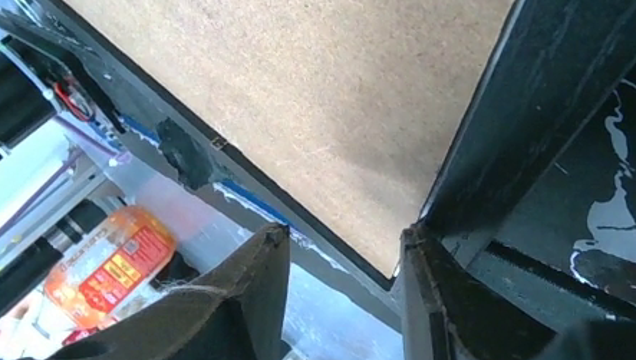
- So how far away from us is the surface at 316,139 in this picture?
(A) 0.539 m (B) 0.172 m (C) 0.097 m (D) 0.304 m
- B
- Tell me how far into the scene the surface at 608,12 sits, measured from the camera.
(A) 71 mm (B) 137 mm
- A
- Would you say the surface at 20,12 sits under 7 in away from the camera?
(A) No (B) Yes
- A
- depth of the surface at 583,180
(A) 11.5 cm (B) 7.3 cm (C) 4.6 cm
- A
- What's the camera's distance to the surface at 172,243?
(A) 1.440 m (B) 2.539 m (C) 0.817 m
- C
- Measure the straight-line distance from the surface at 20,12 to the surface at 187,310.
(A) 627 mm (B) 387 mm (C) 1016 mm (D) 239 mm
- B
